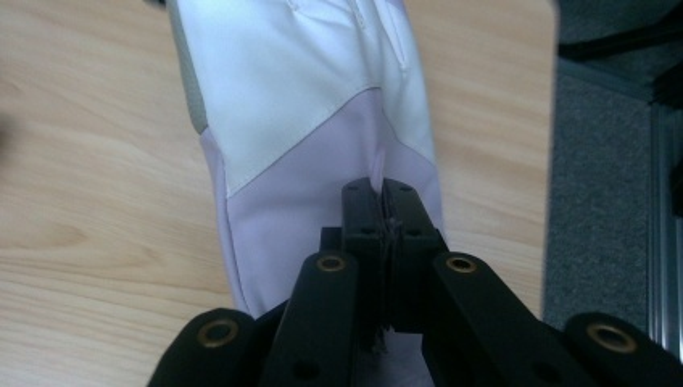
The camera is separated from the point at (311, 203) by thirteen centimetres.
The camera is separated from the point at (632, 28) by one hundred eight centimetres.
The camera is separated from the point at (71, 368) by fifteen centimetres.
The camera is separated from the point at (521, 105) by twenty-two centimetres.
The camera is separated from the point at (102, 349) by fifteen centimetres.
The camera is separated from the point at (234, 157) by fifteen centimetres.
The depth of the point at (562, 187) is eighty-nine centimetres.
The point at (234, 157) lies at a distance from the point at (562, 187) of about ninety-six centimetres.
